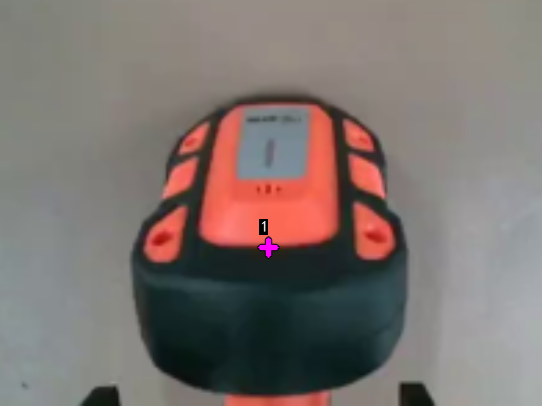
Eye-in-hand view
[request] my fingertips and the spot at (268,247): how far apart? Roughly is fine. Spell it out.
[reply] Seven centimetres.
